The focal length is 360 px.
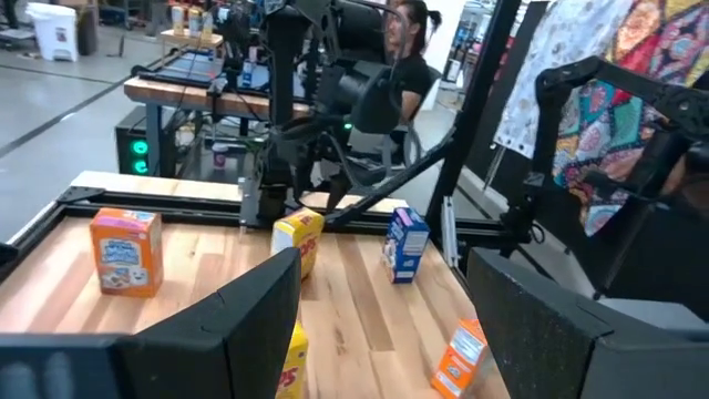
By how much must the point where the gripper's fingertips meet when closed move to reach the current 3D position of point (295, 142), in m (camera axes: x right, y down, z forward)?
(-0.085, -0.093, 0.331)

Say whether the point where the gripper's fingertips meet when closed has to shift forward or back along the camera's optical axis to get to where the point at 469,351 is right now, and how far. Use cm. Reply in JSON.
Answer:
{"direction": "forward", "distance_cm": 32.0}

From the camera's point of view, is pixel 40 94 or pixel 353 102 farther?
pixel 40 94

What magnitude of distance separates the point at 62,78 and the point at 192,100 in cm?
369.9

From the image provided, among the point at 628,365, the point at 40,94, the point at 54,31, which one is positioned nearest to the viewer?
the point at 628,365

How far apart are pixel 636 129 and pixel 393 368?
2445 millimetres

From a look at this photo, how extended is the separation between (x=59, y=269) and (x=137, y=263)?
0.503 ft

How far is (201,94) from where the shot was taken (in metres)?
1.579

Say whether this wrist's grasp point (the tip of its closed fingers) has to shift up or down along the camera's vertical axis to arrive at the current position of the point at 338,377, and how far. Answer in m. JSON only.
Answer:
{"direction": "down", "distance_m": 0.211}

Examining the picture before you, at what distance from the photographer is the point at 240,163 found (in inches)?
106.72

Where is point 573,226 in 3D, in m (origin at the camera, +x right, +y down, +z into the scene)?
(1.633, 0.182, 2.687)

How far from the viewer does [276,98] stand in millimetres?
637

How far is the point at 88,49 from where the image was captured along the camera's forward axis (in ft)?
15.589

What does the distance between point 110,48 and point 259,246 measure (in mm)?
5887

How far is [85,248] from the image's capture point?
0.581m

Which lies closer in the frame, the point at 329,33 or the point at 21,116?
the point at 329,33

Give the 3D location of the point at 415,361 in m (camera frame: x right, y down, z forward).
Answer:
(0.086, 0.231, 0.518)

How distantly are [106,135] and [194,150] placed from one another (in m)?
1.030

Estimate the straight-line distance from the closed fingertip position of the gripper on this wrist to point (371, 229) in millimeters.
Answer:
694

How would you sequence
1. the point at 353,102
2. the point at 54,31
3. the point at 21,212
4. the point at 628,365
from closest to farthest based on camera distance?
the point at 628,365 → the point at 353,102 → the point at 21,212 → the point at 54,31

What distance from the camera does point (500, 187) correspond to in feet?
11.729

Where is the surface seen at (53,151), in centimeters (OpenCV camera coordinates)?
(-219.8, -37.1, 257.5)

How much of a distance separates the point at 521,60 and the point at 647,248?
2.153 meters

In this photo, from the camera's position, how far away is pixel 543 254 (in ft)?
9.284

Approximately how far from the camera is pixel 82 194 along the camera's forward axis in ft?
2.221

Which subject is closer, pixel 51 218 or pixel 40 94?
pixel 51 218

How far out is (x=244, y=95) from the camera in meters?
1.661
